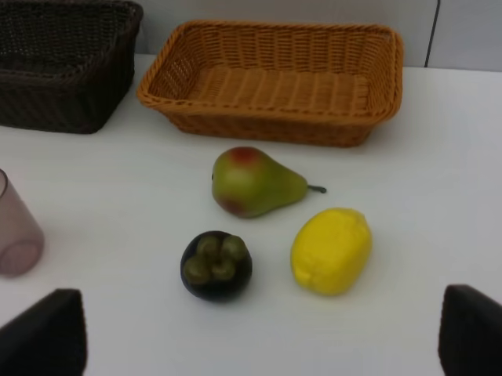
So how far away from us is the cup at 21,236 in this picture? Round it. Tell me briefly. The camera is 0.44 m from the cup at 21,236.
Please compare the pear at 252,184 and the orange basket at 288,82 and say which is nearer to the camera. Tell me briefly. The pear is nearer the lens.
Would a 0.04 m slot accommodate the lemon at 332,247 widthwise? no
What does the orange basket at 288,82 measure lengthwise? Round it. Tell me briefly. That's around 0.29 m.
